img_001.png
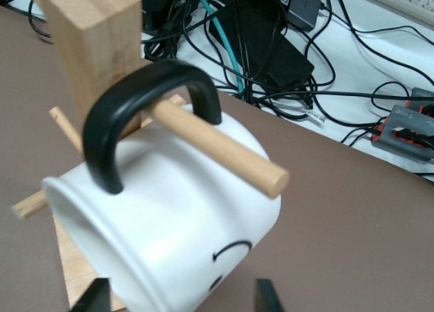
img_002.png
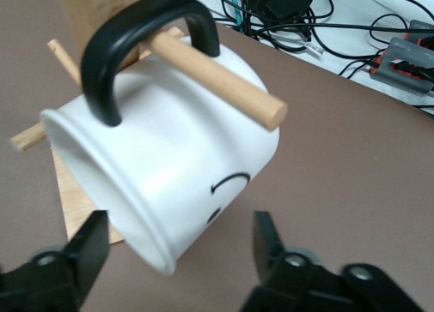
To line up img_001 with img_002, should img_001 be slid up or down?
Up
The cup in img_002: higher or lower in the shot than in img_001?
Higher
